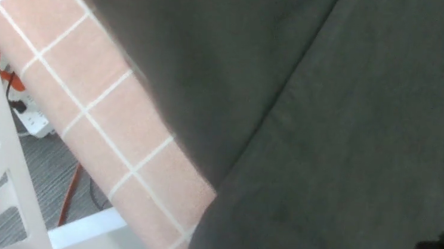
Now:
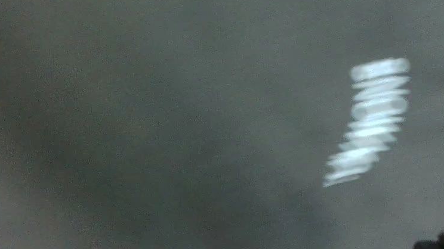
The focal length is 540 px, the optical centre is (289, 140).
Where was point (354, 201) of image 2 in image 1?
out of view
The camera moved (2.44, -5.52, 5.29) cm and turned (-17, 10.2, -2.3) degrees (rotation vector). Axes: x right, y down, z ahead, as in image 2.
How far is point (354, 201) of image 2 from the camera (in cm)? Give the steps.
Same point in image 1: out of view, so can't triangulate
Estimated depth ≈ 22.1 cm
